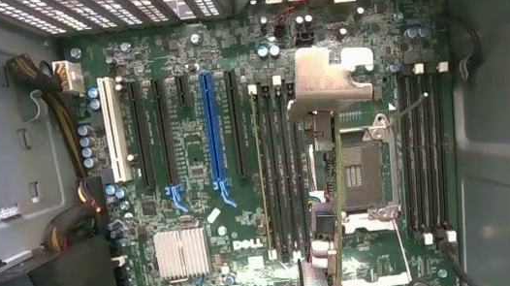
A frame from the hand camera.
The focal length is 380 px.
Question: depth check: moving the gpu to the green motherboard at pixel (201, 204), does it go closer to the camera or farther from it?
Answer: Farther

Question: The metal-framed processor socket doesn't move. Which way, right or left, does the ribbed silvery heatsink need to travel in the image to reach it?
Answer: Right

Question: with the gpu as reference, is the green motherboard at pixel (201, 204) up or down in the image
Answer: Up

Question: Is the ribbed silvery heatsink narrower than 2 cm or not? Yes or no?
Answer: No

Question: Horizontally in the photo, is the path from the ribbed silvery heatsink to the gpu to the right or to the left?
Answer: Right

